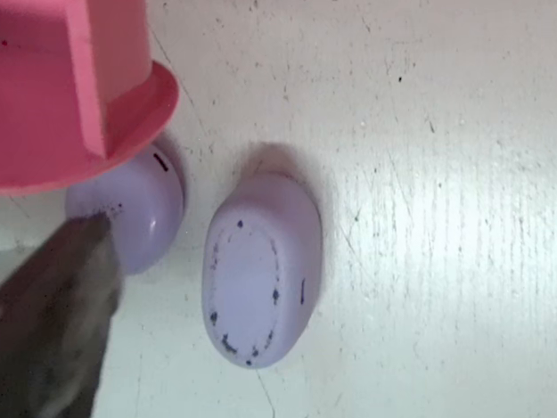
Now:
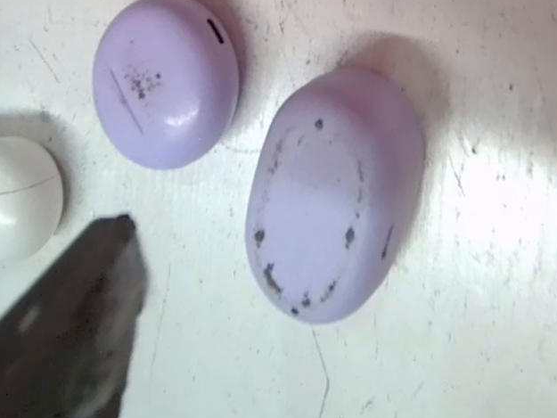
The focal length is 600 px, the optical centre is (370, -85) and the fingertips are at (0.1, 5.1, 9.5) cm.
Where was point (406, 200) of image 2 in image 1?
[313, 264]
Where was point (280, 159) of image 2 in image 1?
[217, 257]
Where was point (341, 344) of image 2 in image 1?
[280, 380]
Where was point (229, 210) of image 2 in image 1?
[185, 296]
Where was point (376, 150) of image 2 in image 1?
[284, 230]
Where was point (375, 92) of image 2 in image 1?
[281, 190]
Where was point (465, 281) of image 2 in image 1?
[361, 312]
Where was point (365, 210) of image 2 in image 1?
[283, 275]
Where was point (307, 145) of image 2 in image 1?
[234, 241]
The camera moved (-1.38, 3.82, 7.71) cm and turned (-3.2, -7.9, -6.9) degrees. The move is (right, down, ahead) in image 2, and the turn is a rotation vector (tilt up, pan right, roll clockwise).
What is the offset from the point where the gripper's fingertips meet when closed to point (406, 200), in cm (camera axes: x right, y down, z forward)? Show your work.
In image 1: (313, 264)
Lens distortion: small, but non-square pixels can throw off triangulation
Depth by eye ≈ 15.5 cm
Right of the camera ≈ 0.9 cm
Down from the camera ≈ 6.9 cm
From the fingertips = (right, down, depth) - fingertips = (0.9, 6.9, 15.5) - (0.1, 5.1, 9.5) = (0.8, 1.8, 6.0) cm
Would closing now pinch that exact spot? no
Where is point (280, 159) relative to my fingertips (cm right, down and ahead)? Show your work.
In image 1: (217, 257)
Lens distortion: small, but non-square pixels can throw off triangulation
Depth by eye ≈ 15.5 cm
Right of the camera ≈ -2.3 cm
Down from the camera ≈ 5.9 cm
From the fingertips = (right, down, depth) - fingertips = (-2.3, 5.9, 15.5) - (0.1, 5.1, 9.5) = (-2.4, 0.8, 6.0) cm
Would closing now pinch that exact spot? no
